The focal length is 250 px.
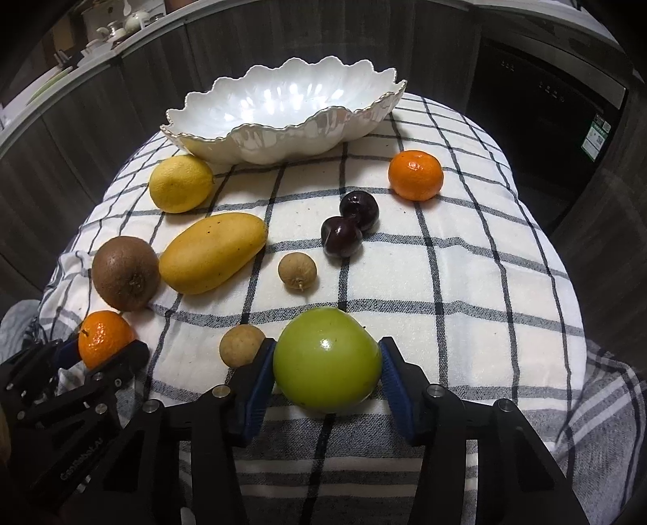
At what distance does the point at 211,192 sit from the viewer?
218mm

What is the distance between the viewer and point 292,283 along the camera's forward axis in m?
0.145

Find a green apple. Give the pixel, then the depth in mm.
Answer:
(326, 366), 88 mm

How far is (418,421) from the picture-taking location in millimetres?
63

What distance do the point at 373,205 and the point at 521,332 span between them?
13.9 centimetres

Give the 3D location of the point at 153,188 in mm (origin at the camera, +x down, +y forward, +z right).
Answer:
(-77, 166, -149)

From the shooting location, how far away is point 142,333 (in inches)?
5.56

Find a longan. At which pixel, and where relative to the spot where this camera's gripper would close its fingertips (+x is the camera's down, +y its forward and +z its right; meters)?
(241, 345), offset (-0.003, -0.015, -0.043)

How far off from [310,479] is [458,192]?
24.7cm

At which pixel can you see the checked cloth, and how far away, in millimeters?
[445,263], 161 millimeters

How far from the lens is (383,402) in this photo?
118 millimetres

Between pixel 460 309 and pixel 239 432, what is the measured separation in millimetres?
141

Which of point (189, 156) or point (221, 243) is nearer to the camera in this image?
point (221, 243)

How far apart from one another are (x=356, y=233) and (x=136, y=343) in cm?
16.1

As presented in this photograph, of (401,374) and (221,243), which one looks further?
(221,243)

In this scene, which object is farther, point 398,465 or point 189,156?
point 189,156

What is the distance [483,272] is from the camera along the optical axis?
0.155 m

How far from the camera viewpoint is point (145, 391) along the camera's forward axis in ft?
0.391

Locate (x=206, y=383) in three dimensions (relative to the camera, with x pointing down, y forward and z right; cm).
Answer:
(6.2, 12.6, -7.1)

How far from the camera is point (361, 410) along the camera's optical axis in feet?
0.383
